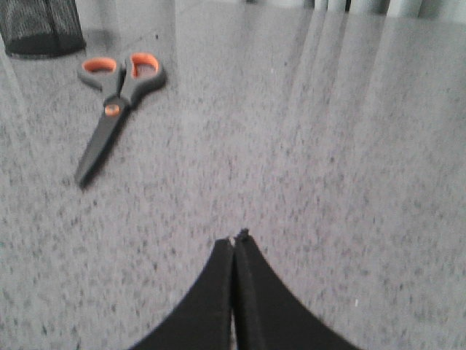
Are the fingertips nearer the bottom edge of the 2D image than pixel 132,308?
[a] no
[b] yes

a

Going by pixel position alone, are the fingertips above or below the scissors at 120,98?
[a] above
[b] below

b

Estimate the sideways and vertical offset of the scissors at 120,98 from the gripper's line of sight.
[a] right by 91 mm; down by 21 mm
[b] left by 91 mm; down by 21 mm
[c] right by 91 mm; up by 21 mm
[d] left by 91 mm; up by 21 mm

d

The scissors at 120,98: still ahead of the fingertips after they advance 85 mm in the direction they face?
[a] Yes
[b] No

a

